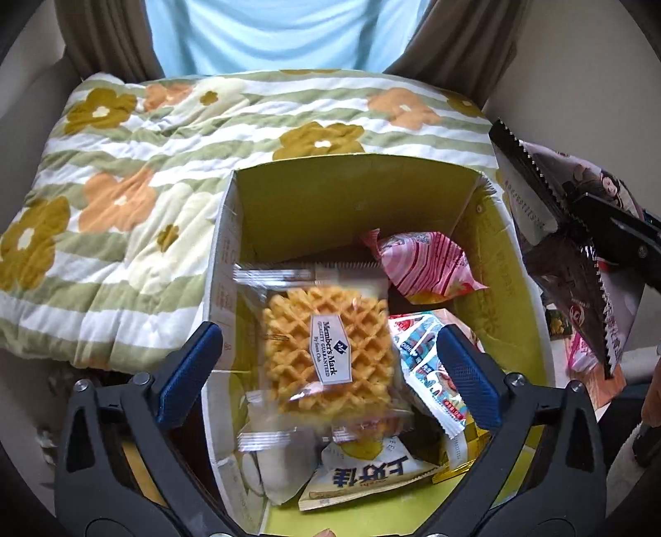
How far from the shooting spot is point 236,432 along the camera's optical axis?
0.149 m

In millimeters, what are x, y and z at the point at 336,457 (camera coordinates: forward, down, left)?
(170, 175, -5)

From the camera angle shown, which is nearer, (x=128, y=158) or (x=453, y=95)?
(x=128, y=158)

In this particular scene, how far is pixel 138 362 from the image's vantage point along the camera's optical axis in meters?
0.391

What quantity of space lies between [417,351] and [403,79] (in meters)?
1.300

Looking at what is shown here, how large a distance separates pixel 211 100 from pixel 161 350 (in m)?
0.854

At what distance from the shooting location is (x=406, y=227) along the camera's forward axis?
313 mm

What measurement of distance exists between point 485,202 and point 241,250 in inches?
10.63

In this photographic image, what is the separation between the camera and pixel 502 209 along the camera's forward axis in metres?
0.232

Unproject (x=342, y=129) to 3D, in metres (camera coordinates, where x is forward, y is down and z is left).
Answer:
(0.794, -0.429, -0.038)

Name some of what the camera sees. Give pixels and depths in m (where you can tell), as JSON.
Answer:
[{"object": "blue-white packet", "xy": [430, 372], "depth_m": 0.169}, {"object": "pink packet", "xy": [426, 264], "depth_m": 0.235}, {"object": "yellow-green cardboard box", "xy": [351, 207], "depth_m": 0.277}, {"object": "green-striped flower quilt", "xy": [145, 186], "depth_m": 0.583}, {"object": "yellow packet", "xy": [364, 471], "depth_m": 0.151}, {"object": "waffle packet", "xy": [326, 351]}]

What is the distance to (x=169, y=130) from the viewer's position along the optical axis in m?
0.698

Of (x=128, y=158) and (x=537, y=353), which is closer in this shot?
(x=537, y=353)

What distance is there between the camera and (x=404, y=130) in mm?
844

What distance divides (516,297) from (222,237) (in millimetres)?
285

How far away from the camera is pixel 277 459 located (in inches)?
6.38

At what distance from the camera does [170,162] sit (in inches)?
25.15

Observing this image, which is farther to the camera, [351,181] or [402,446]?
[351,181]
